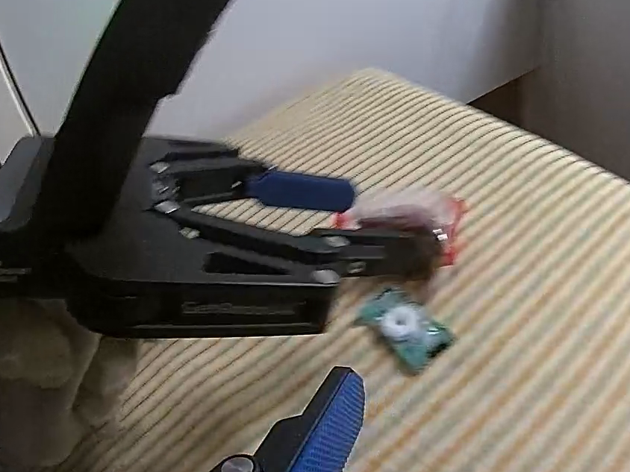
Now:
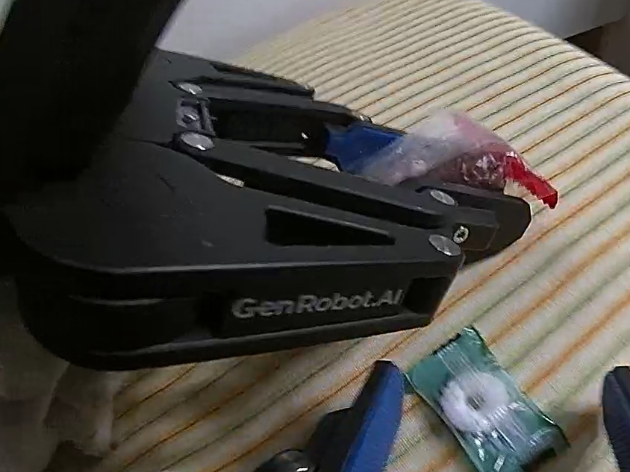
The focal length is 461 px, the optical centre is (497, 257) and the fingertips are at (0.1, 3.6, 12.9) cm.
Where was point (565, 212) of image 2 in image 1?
[464, 242]
